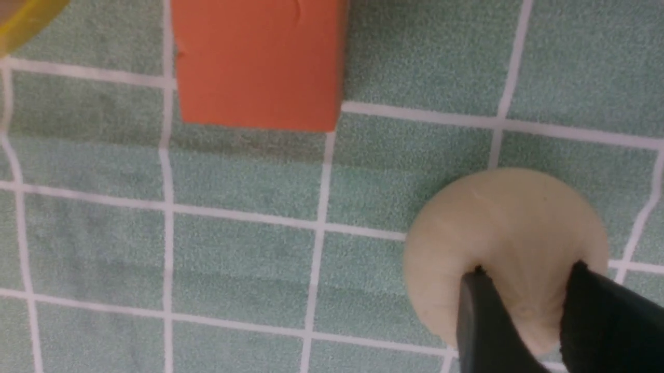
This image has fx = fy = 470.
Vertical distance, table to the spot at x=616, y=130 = 0.0 centimeters
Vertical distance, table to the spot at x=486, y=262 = 3.1 centimeters
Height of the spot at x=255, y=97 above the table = 3.5 centimeters
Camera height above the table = 14.1 centimeters
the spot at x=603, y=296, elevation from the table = 4.6 centimeters
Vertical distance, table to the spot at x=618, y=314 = 5.1 centimeters
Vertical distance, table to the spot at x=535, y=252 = 3.1 centimeters
